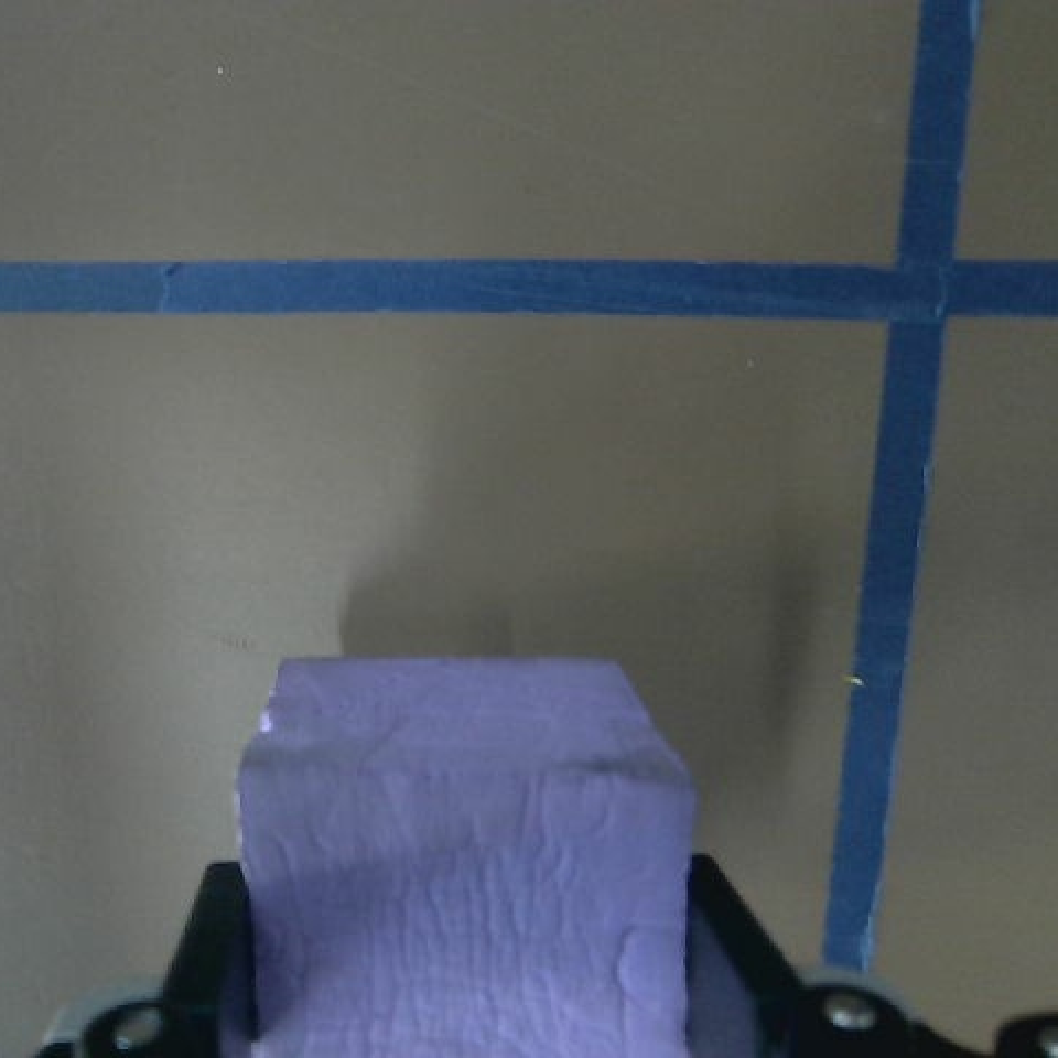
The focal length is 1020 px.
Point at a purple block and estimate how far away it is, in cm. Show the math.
Pixel: (468, 858)
Endpoints: (243, 858), (688, 858)
Size in the image = 688 - 243 = 445 px
True size ≈ 5.9 cm
Depth = focal length * true size / size in the image = 1020 * 5.9 / 445 = 13.5 cm
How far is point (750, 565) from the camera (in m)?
0.20
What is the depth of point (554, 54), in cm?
18.6
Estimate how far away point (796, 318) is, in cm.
18.9
